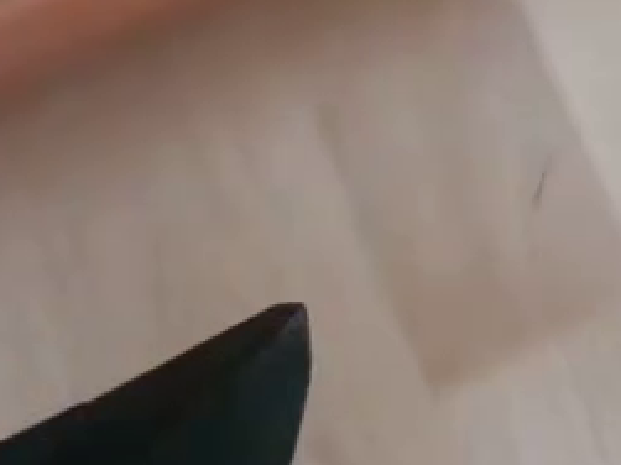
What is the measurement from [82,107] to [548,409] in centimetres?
10.2

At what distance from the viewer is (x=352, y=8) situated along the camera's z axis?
0.15 m

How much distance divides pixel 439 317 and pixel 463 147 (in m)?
0.03

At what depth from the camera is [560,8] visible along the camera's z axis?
15.2cm

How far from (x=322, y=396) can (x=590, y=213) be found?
0.06 metres

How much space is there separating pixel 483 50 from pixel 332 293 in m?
0.06

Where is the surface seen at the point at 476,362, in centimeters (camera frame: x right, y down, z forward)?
(3.2, 2.5, 15.2)

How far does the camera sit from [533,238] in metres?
0.15

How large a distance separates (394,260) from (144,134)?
5.1cm

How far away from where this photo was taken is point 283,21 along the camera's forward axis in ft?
0.51

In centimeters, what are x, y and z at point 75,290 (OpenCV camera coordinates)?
(-4.0, 1.0, 15.7)

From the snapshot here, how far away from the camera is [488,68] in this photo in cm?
15.3

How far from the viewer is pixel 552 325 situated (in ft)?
0.49

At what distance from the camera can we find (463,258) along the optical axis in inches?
6.00

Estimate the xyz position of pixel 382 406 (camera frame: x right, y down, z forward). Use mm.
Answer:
(14, 33, 153)

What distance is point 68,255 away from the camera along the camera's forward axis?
157 mm

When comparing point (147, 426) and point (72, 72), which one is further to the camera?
point (72, 72)

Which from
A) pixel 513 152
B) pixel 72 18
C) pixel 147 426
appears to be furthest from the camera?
pixel 513 152

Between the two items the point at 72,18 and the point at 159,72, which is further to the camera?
the point at 159,72

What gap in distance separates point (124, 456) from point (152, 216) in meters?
0.09

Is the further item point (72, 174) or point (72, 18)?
point (72, 174)

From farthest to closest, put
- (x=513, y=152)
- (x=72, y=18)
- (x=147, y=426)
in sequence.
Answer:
(x=513, y=152) > (x=72, y=18) > (x=147, y=426)

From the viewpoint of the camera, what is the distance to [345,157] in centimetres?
15.4
